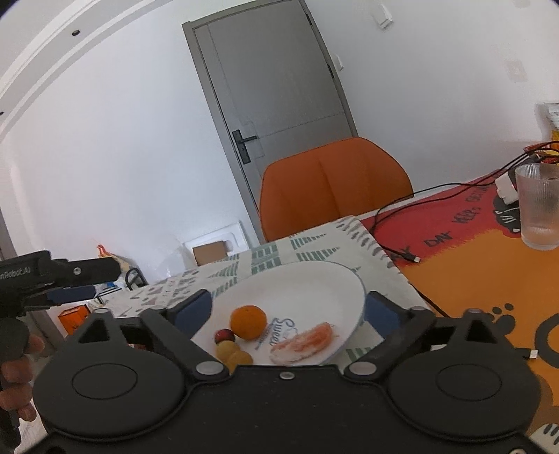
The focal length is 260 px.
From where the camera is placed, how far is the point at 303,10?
4.123ft

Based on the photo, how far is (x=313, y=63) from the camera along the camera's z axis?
4.563 feet

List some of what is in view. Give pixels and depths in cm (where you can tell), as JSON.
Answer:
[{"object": "black cable", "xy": [410, 257]}, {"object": "peeled citrus segment", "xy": [304, 344], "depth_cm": 21.3}, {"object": "plate", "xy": [314, 282], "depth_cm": 30.8}, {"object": "mat", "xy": [489, 279], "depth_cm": 21.8}, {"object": "red fruit", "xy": [225, 336], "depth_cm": 25.5}, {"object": "glass", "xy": [538, 210]}]

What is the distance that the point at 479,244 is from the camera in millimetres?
279

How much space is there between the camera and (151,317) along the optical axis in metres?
0.077

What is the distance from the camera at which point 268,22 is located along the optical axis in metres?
1.285

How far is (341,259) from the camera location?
1.241 feet

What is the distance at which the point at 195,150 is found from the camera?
1537 millimetres

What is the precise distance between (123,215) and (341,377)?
1978 millimetres

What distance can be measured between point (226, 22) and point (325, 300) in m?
1.807

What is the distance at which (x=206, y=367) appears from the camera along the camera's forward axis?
0.057m

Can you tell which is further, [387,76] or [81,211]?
[81,211]

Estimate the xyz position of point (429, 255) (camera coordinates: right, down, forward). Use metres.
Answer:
(0.192, 0.033, 0.311)

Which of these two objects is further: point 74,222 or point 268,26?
point 74,222

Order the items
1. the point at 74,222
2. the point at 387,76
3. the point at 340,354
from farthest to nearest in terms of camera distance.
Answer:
the point at 74,222, the point at 387,76, the point at 340,354

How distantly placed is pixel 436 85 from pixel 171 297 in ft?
3.011

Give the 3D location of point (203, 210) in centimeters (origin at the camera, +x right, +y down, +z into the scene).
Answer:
(-54.7, -13.5, 165.3)

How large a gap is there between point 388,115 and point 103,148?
1846mm
